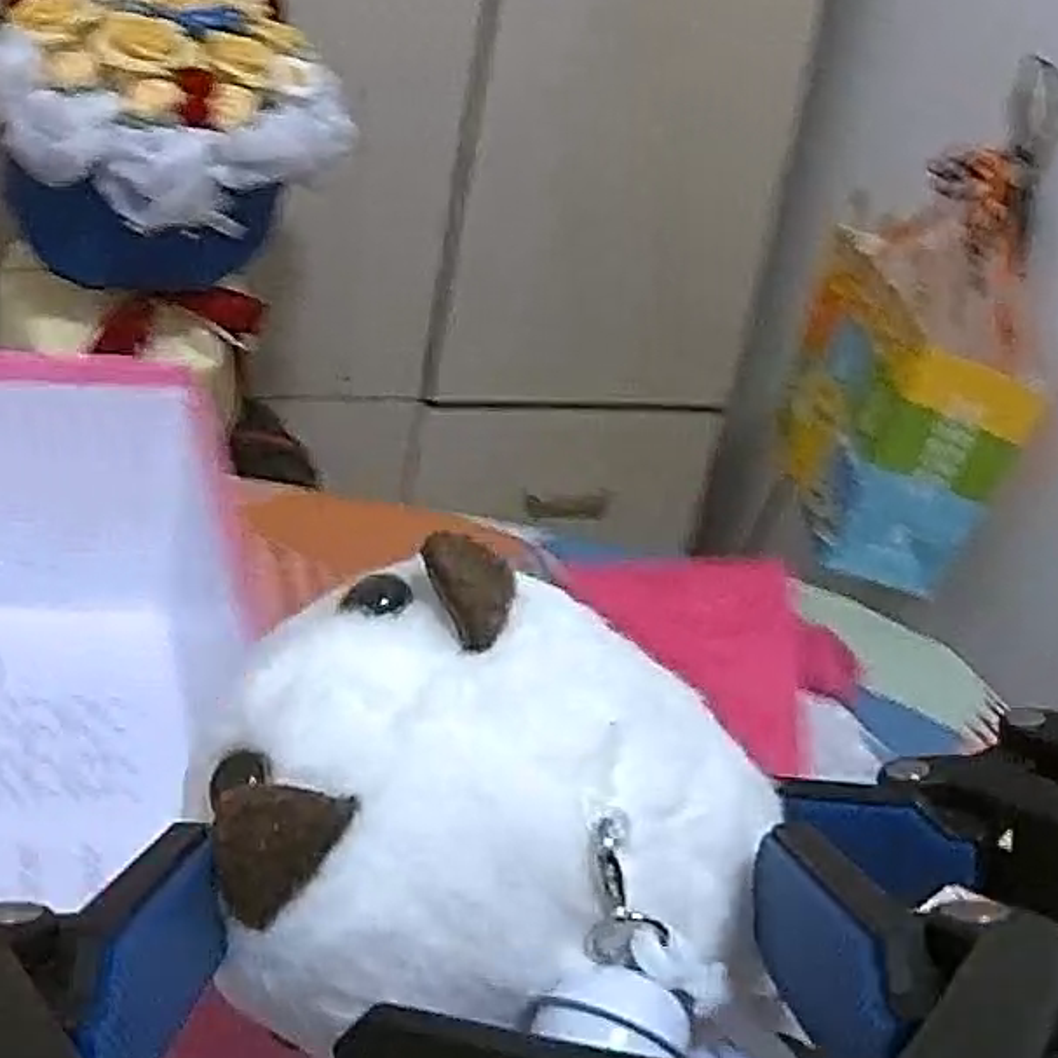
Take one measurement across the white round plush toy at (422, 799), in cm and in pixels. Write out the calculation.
True size ≈ 7.0 cm
Endpoints: (208, 784), (776, 824)
Size in the image = √((776 - 208)² + (824 - 784)²) = 569 px
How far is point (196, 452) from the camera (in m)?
0.46
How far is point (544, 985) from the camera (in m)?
0.14
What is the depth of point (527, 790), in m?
0.15
